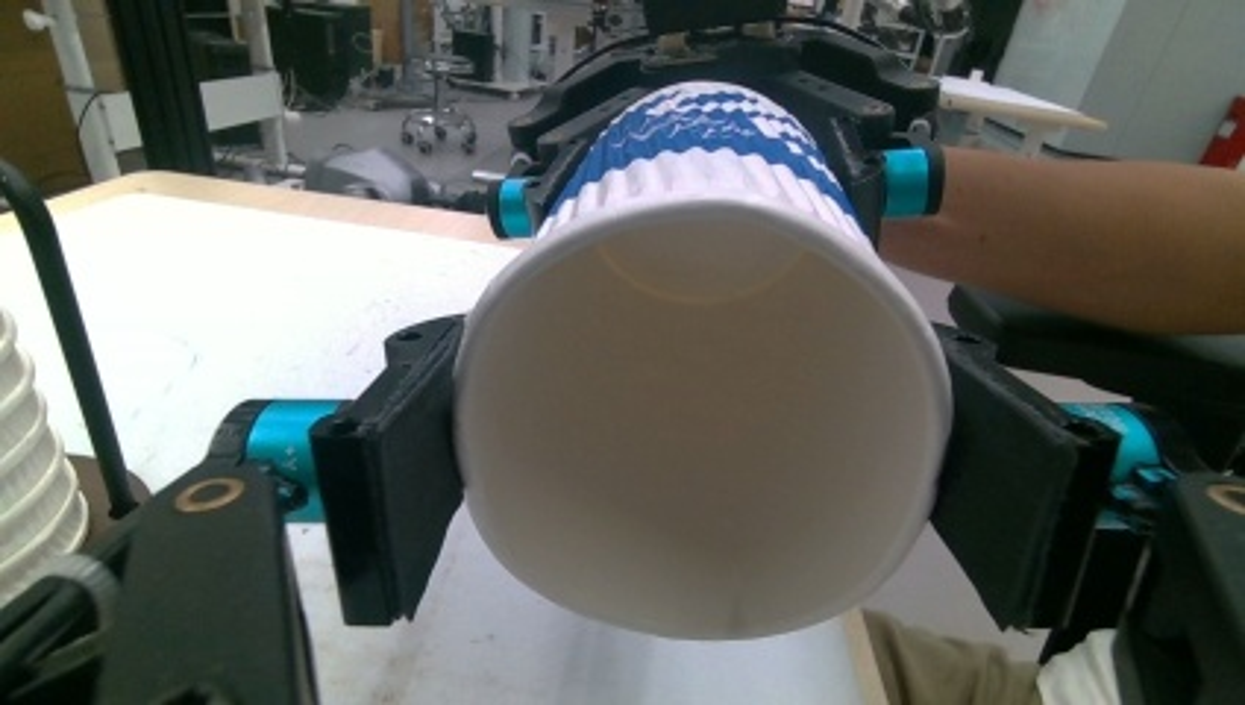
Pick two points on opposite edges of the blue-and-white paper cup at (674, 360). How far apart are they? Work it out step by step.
True size: about 5.8 cm
Endpoints: (525, 252), (914, 536)
Size in the image = sqrt((914 - 525)^2 + (536 - 252)^2) = 482 px
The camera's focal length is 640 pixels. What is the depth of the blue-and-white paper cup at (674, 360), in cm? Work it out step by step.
Depth = focal length * true size / size in the image = 640 * 5.8 / 482 = 7.7 cm
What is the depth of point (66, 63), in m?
1.629
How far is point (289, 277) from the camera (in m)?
0.409
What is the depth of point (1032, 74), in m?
4.148
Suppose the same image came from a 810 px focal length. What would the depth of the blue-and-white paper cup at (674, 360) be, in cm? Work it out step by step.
Depth = focal length * true size / size in the image = 810 * 5.8 / 482 = 9.7 cm
